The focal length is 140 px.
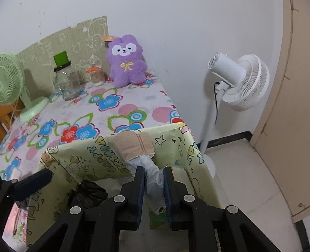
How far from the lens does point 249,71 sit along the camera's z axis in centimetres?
46.6

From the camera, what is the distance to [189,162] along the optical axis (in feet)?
0.48

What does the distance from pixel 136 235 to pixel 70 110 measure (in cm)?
42.1

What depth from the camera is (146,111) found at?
36.5 cm

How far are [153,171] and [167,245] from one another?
11.2cm

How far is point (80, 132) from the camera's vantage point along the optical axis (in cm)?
32.7

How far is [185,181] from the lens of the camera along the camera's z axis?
139 mm

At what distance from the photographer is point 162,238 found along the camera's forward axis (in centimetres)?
14.1

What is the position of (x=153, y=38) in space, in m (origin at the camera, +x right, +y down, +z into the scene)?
(-0.006, -0.379, 0.530)

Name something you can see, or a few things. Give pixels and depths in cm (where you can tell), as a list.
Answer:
- white pedestal fan (239, 83): 51.4 cm
- crumpled black bag (89, 193): 14.7 cm
- beige band (135, 148)
- purple plush toy (126, 62): 45.7 cm
- beige door (303, 92)

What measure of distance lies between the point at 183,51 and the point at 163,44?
100 millimetres

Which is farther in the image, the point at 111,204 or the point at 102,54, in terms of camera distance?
the point at 102,54

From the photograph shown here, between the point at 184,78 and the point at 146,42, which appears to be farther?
the point at 184,78

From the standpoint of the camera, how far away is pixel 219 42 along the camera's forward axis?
576 millimetres

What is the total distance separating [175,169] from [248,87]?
1.677 ft

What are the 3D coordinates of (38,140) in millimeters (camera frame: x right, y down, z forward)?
(-347, 37, 315)

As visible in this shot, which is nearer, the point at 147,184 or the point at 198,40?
the point at 147,184

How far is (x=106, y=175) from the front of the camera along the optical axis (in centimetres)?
19.5
